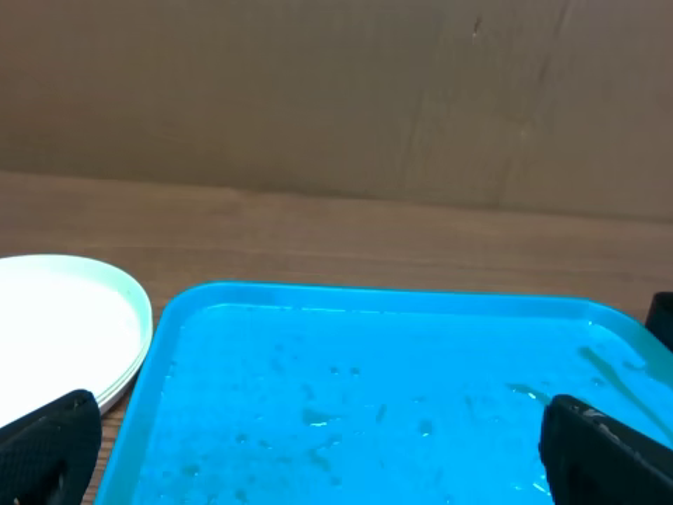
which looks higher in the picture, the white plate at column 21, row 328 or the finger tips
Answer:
the white plate at column 21, row 328
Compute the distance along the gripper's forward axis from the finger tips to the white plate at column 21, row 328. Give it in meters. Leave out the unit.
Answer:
0.201
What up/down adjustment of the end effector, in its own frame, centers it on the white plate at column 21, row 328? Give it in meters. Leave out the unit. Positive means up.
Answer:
-0.123
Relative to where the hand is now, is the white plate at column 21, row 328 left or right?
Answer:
left
